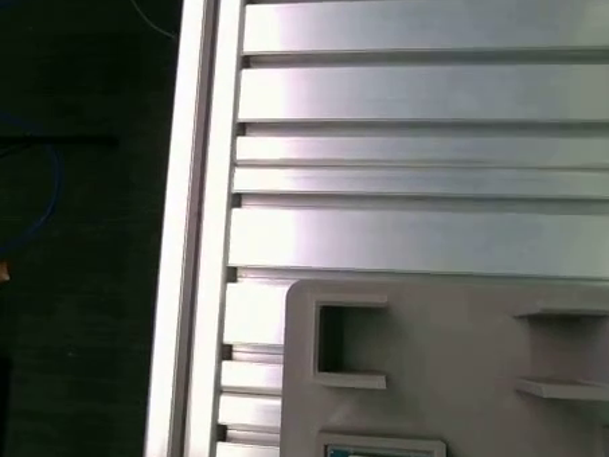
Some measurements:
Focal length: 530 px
Q1. What's the straight distance from the point at (x=389, y=51) over to the point at (x=81, y=198) in centimetres? Return JSON.
A1. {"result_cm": 93.7}

Q2. what depth is the point at (x=550, y=116) at
Report lengths in centimetres. Return JSON.
A2. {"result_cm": 27.4}

Q3. What is the direct line distance between the point at (x=522, y=16) and the point at (x=335, y=381) in centimetres? Return JSON.
A3. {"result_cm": 20.8}

Q4. How far does the camera sit from the point at (x=35, y=364) in centimetres? Return JSON.
A4. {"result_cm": 102.3}

Q5. closest to cam between the point at (x=522, y=16) and the point at (x=335, y=381)? Return JSON.
A5. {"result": "point at (x=335, y=381)"}

Q6. Which lies at a shorter distance from the camera: the point at (x=594, y=414) or the point at (x=81, y=198)? Return JSON.
A6. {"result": "point at (x=594, y=414)"}

Q7. What's the distance to the point at (x=389, y=51) from the camera position in centimetres? Return JSON.
A7. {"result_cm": 28.0}

